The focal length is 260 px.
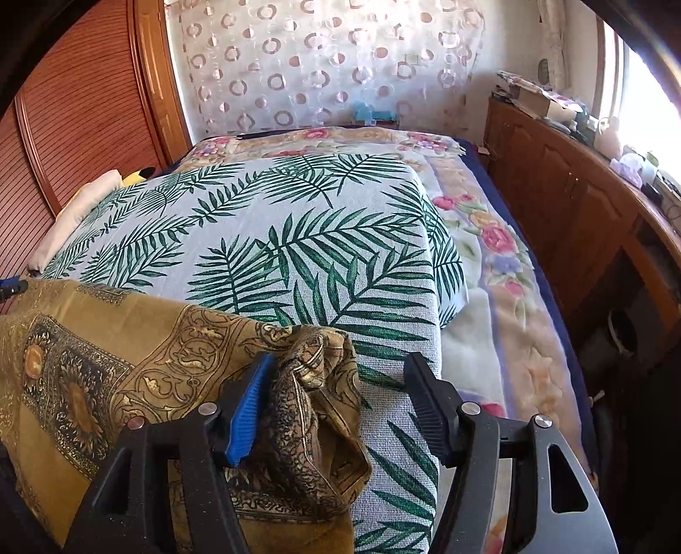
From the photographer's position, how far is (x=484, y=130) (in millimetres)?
1505

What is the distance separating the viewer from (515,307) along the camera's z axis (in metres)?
0.484

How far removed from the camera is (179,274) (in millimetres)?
215

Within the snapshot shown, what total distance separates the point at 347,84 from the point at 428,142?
0.919 metres

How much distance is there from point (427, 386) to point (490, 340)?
0.449 meters

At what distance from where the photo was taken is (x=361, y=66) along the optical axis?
134.1 centimetres

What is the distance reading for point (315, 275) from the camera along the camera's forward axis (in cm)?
20.6

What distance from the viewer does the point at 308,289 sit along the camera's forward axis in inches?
7.81

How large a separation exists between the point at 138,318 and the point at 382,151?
110.7 cm

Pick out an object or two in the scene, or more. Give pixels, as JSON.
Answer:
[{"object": "leaf sheet", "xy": [298, 239]}]

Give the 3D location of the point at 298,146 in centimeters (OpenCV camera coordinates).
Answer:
(-18.9, -67.3, 109.6)

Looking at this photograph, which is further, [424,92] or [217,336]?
[424,92]

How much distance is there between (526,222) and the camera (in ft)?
3.745

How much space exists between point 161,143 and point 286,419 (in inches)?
60.52

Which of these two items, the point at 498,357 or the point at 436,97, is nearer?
the point at 498,357

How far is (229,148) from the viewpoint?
45.29 inches

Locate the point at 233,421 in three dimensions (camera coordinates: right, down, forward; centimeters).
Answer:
(-3.1, 3.9, 6.6)

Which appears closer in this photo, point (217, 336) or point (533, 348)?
point (217, 336)
